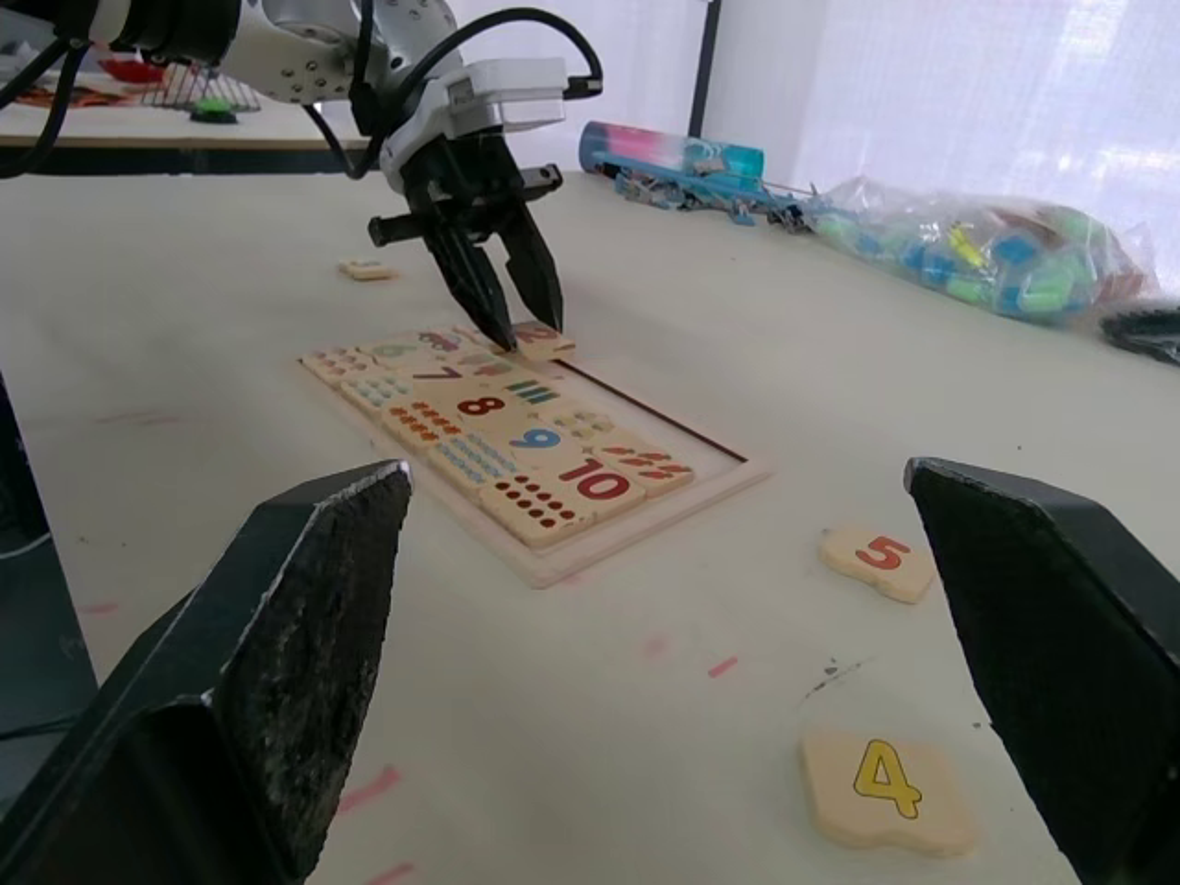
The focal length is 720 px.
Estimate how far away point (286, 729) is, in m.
0.064
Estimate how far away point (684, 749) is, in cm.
17.7
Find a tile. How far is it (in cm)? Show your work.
Location: (878, 791)
Edges: (806, 784), (963, 801)
Size in pixels = sqrt((963 - 806)**2 + (801 - 784)**2) = 158 px
Real size ~ 3.8 cm
Distance from the camera = focal length * real size / size in pixels = 720 * 3.8 / 158 = 17.3 cm
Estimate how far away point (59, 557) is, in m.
0.214
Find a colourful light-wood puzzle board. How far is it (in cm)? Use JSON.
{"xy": [550, 461], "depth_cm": 28.3}
